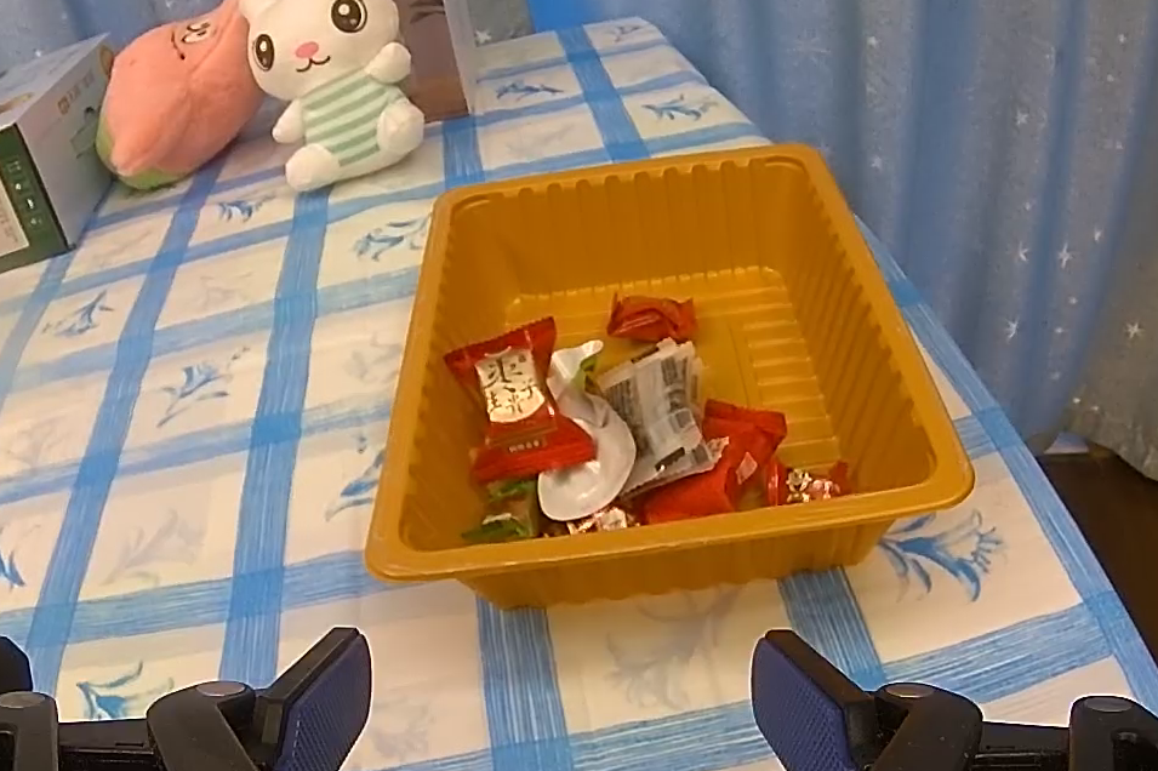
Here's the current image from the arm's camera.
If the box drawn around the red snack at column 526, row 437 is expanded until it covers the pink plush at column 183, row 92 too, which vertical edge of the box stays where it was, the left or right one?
right
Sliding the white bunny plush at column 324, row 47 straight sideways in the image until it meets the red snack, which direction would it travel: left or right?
right
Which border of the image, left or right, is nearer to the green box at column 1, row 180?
left
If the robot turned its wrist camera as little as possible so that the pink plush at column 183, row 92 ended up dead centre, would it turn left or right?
left
